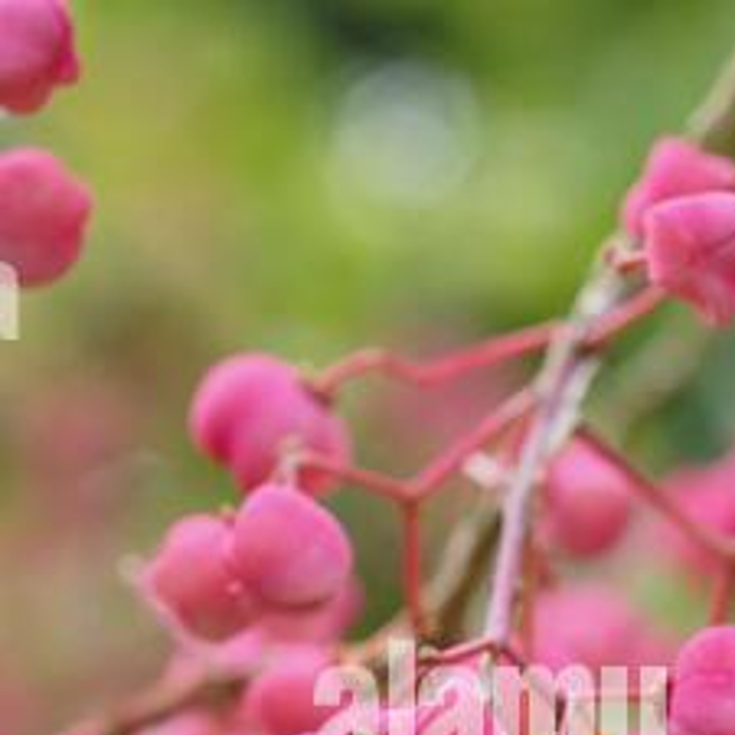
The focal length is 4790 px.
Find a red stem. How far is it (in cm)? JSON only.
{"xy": [436, 364], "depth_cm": 39.3}
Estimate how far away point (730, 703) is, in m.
0.344
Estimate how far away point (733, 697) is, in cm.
34.5
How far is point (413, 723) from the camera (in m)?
0.328
